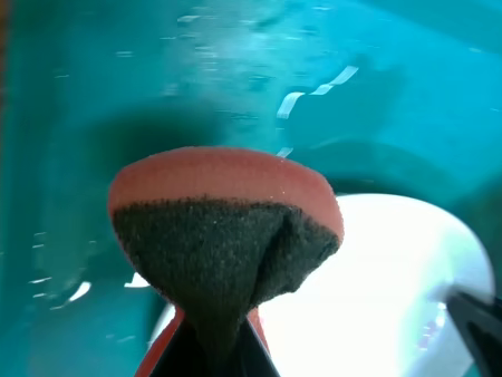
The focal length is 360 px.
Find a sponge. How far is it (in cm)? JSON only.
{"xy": [227, 219], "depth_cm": 7.0}
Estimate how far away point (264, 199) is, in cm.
7.2
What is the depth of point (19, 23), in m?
0.130
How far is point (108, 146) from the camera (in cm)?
15.1
